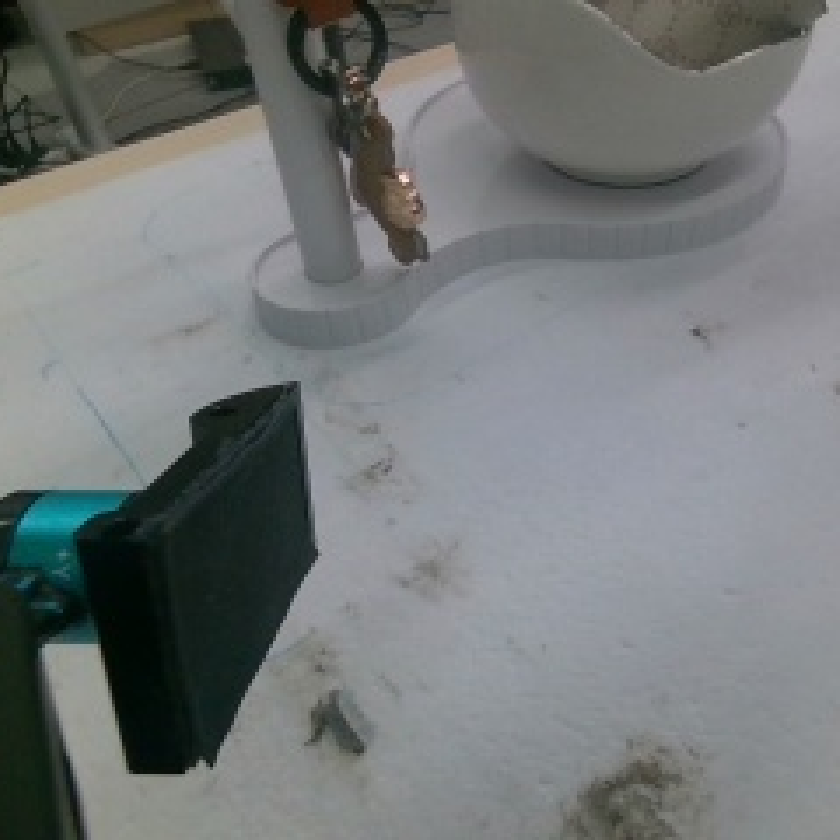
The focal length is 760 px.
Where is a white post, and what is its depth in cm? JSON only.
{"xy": [295, 110], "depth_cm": 22.5}
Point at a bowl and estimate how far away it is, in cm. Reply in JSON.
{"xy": [624, 117], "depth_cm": 26.2}
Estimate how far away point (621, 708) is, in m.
0.170
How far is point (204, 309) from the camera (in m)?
0.275
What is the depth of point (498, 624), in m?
0.185
